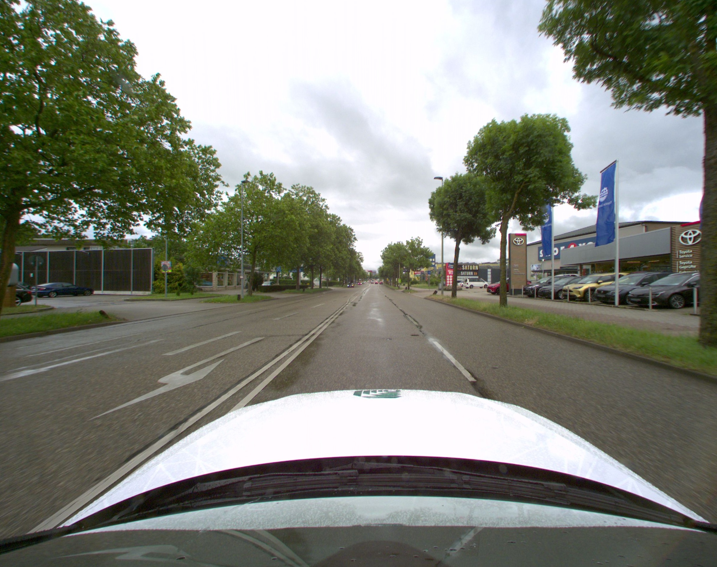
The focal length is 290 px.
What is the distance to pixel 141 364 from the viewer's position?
588cm

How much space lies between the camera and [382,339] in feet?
24.6

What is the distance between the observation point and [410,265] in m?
45.0

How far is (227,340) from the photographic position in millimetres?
8140

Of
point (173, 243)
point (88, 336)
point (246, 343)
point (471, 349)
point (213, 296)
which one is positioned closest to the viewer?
point (471, 349)

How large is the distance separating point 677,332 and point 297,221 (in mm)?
24633

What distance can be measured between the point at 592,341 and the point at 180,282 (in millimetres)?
36483

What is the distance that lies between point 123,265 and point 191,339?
31.7m

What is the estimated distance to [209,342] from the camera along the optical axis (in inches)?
311

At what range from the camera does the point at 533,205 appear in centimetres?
1194

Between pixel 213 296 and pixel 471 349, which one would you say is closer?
pixel 471 349

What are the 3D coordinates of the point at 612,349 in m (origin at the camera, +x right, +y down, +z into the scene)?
(5.22, 1.33, 5.64)

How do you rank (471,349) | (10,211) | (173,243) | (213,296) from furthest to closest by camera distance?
(173,243), (213,296), (10,211), (471,349)

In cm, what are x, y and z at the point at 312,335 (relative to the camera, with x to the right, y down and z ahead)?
(-129, 148, 839)

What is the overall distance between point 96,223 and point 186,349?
526 inches

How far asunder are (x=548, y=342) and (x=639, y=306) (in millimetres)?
9945

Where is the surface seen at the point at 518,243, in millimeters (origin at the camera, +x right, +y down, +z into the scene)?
(14538, -3530, 25316)

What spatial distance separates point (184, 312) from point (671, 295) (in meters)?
24.0

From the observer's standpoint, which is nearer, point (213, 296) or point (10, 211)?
point (10, 211)

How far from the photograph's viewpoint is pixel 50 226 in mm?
14515

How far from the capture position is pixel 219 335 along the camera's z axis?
9161mm

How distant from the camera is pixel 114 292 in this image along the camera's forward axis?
3275 centimetres

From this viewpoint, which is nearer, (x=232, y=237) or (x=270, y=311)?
(x=270, y=311)
